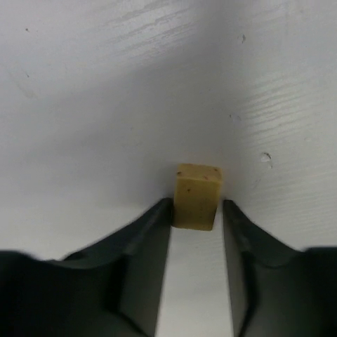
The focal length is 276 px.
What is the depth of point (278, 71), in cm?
11.3
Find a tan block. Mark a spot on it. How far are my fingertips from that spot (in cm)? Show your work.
Where the fingertips would meet: pixel (197, 204), depth ≈ 14.9 cm
Tan block: pixel (197, 193), depth ≈ 13.0 cm
Ahead = object depth − fingertip depth = 13.0 − 14.9 = -1.9 cm
Right of the fingertips ≈ 0.1 cm
Down from the fingertips ≈ -0.7 cm
Total distance = √(ahead² + right² + down²) = √((-1.9)² + 0.1² + (-0.7)²) = 2.0 cm
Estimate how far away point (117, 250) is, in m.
0.08
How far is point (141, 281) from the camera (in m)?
0.09
